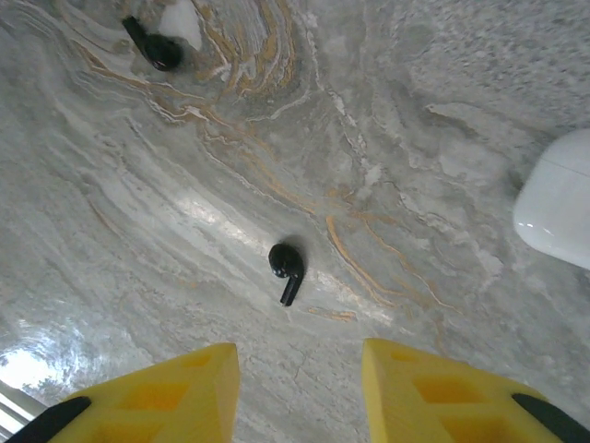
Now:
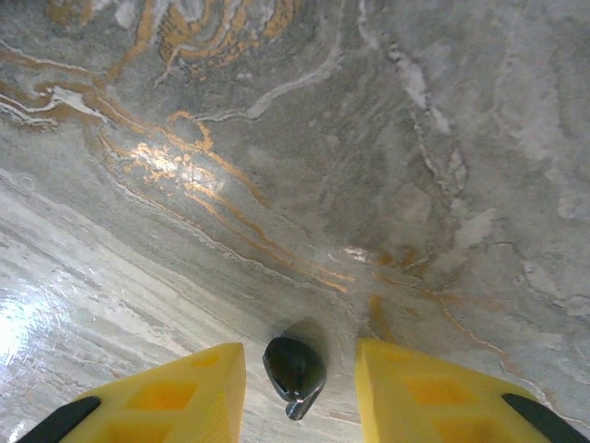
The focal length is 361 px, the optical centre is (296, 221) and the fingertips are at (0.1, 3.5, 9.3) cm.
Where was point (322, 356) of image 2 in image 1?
[302, 260]
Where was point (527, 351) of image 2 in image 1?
[413, 252]
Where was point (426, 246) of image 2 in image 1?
[351, 184]
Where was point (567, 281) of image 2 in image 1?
[422, 204]
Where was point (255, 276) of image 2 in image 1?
[268, 204]
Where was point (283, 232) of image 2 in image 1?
[284, 177]
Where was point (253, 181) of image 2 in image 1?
[271, 150]
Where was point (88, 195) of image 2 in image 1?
[191, 158]
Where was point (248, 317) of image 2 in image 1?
[263, 232]
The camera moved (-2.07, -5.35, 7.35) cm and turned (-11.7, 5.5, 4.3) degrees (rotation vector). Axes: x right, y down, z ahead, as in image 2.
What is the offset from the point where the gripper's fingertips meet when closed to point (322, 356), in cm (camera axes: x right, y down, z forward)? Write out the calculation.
Match in image 1: (302, 260)
Lens distortion: small
Without the rotation = (302, 260) rotated by (11.7, -5.5, -4.3) degrees = (267, 187)
Parallax in y = 187 - 356 = -169 px
Pixels from centre = 187 - 221 = -34 px
Depth = (focal length * move down - pixels from centre * move ahead) / parallax = (361 * (-5.35) - (-34) * 7.35) / (-169) = (-1931.35 - (-249.9)) / (-169) = -1681.45 / (-169) = 9.9 cm
Right of the camera = (x - centre x) * depth / focal length = (322 - 296) * 9.9 / 361 = 0.7 cm
Down from the camera = (y - centre y) * depth / focal length = (356 - 221) * 9.9 / 361 = 3.7 cm
From the fingertips = (right, down, depth) - fingertips = (0.7, 3.7, 9.9) - (0.1, 3.5, 9.3) = (0.6, 0.2, 0.6) cm
If I closed now, would that point be between the fingertips? yes
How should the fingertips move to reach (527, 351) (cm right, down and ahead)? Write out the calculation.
Match in image 1: (413, 252)
Lens distortion: small
Without the rotation = (413, 252) rotated by (11.7, -5.5, -4.3) degrees = (375, 171)
Parallax in y = 171 - 351 = -180 px
Pixels from centre = 171 - 221 = -50 px
Depth = (focal length * move down - pixels from centre * move ahead) / parallax = (361 * (-5.35) - (-50) * 7.35) / (-180) = (-1931.35 - (-367.5)) / (-180) = -1563.85 / (-180) = 8.7 cm
Right of the camera = (x - centre x) * depth / focal length = (527 - 296) * 8.7 / 361 = 5.6 cm
Down from the camera = (y - centre y) * depth / focal length = (351 - 221) * 8.7 / 361 = 3.1 cm
From the fingertips = (right, down, depth) - fingertips = (5.6, 3.1, 8.7) - (0.1, 3.5, 9.3) = (5.5, -0.4, -0.6) cm
If I closed now, would that point be between the fingertips? no
